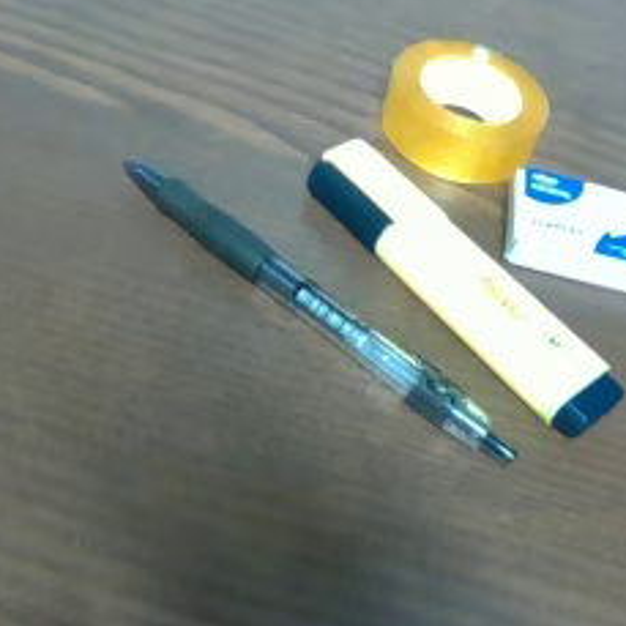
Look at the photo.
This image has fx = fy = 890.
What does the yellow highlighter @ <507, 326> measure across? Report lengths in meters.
I'd estimate 0.023 meters.

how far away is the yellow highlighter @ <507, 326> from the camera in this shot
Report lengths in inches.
That's 9.9 inches.

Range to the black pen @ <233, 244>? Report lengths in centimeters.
25.5 centimeters, roughly.

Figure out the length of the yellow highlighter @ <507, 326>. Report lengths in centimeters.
About 11.5 centimeters, I think.

